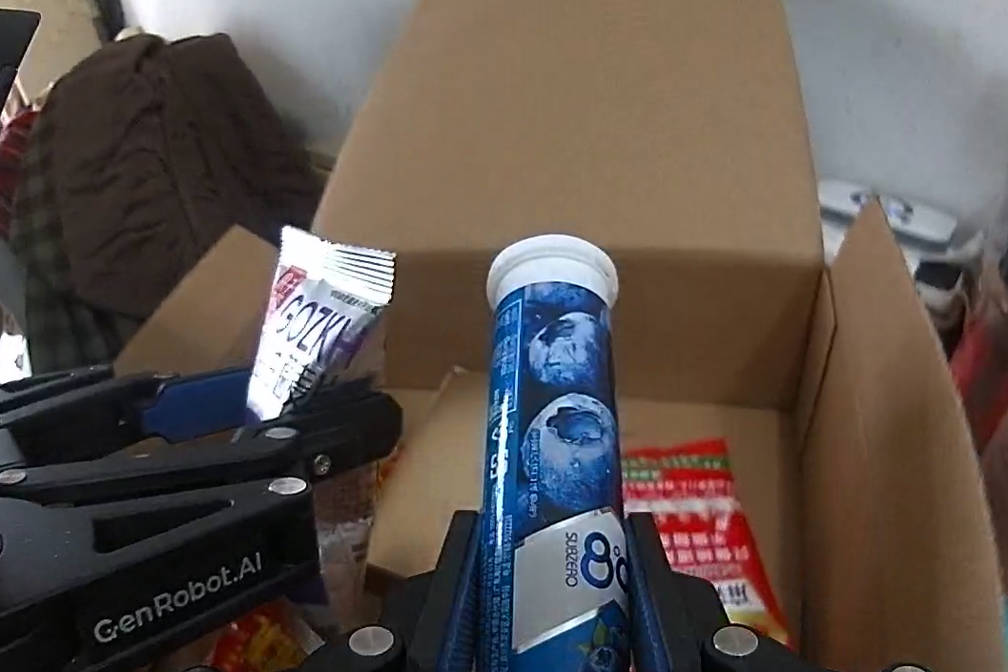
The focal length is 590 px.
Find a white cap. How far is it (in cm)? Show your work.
Location: (552, 256)
Opposite edges: (489, 272), (615, 269)
Size in the image = √((615 - 489)² + (272 - 269)²) = 126 px
True size ≈ 3.1 cm
Depth = focal length · true size / size in the image = 590 · 3.1 / 126 = 14.5 cm
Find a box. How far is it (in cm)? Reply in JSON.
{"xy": [610, 89], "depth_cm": 24.9}
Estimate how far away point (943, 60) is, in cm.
24.9
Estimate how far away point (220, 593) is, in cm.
7.5
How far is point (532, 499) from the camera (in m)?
0.10
